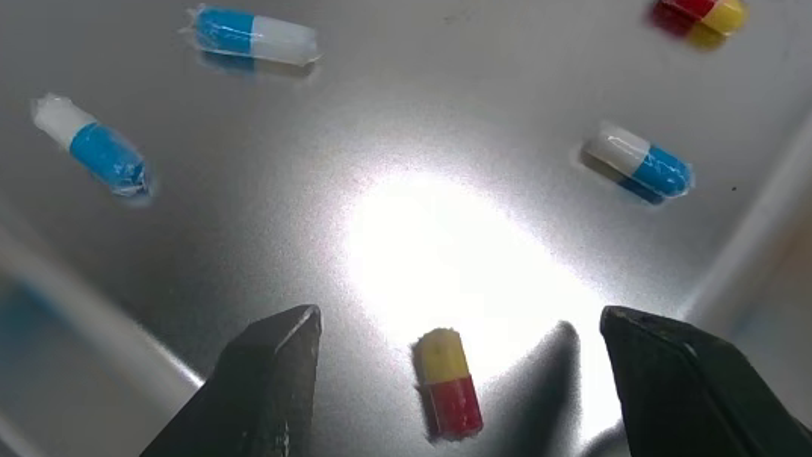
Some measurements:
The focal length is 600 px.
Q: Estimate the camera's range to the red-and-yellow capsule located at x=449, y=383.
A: Around 0.101 metres
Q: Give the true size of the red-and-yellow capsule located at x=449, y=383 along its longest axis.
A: Around 0.019 metres
